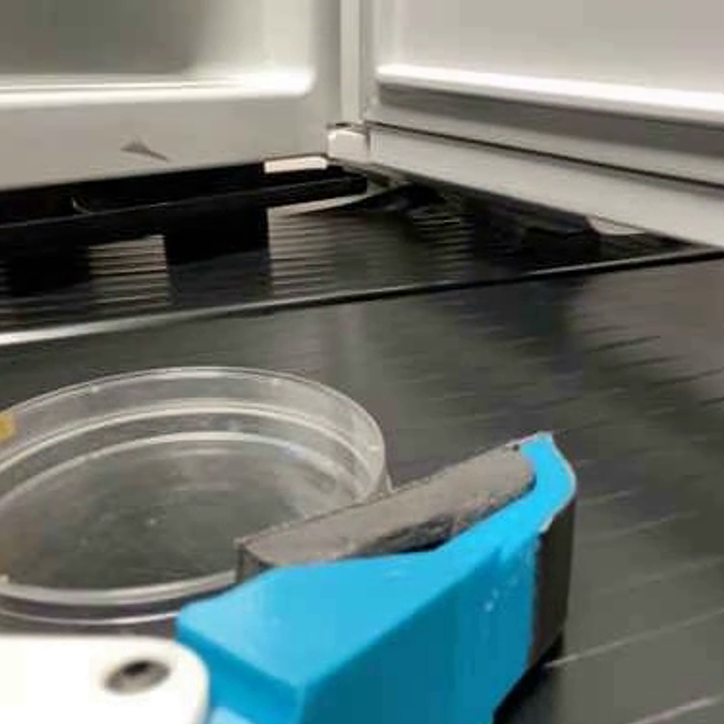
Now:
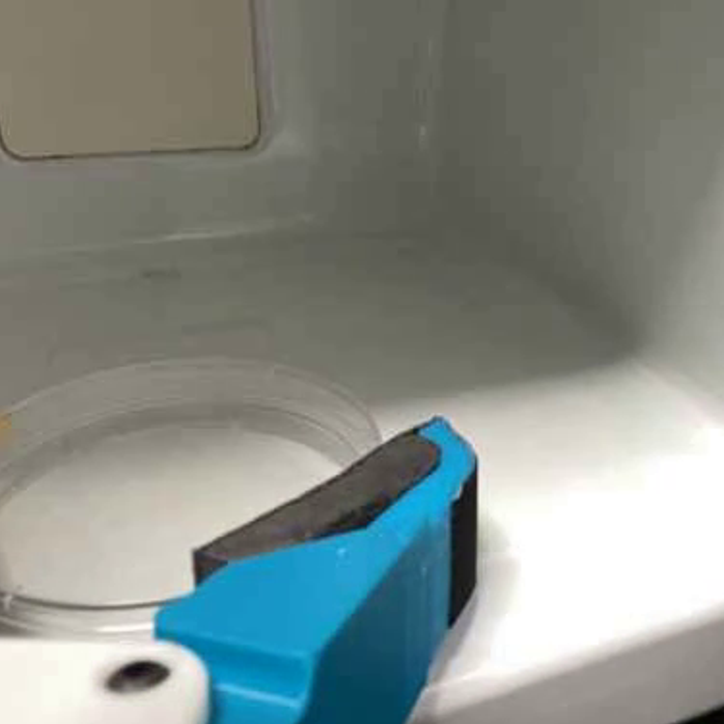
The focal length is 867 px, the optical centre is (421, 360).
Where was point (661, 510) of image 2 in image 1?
[199, 85]
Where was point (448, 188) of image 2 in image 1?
[61, 16]
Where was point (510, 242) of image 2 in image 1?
[109, 35]
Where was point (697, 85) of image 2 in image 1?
out of view
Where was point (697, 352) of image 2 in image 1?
[218, 43]
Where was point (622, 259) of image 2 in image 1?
[174, 11]
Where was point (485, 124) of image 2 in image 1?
out of view
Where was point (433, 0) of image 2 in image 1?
out of view
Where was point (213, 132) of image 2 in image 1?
out of view
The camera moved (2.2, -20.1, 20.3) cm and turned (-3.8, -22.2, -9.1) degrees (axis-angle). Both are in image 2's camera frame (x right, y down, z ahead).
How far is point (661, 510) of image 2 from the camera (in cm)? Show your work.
In image 1: (199, 85)
Lens distortion: small
With the camera's turn undone = (199, 85) rotated by (3.8, 22.2, 9.1) degrees = (589, 19)
Disparity in y = 19 − 510 = -491 px
Pixels from centre = 19 − 360 = -341 px
Depth = (focal length × move down − pixels from centre × move ahead) ÷ disparity = (867 × (-20.1) − (-341) × 20.3) ÷ (-491) = (-17426.7 − (-6922.3)) ÷ (-491) = -10504.4 ÷ (-491) = 21.4 cm
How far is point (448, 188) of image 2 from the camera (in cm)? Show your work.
In image 1: (61, 16)
Lens distortion: small
With the camera's turn undone = (61, 16) rotated by (3.8, 22.2, 9.1) degrees = (469, -52)
Disparity in y = -52 − 188 = -240 px
Pixels from centre = -52 − 360 = -412 px
Depth = (focal length × move down − pixels from centre × move ahead) ÷ disparity = (867 × (-20.1) − (-412) × 20.3) ÷ (-240) = (-17426.7 − (-8363.6)) ÷ (-240) = -9063.1 ÷ (-240) = 37.8 cm
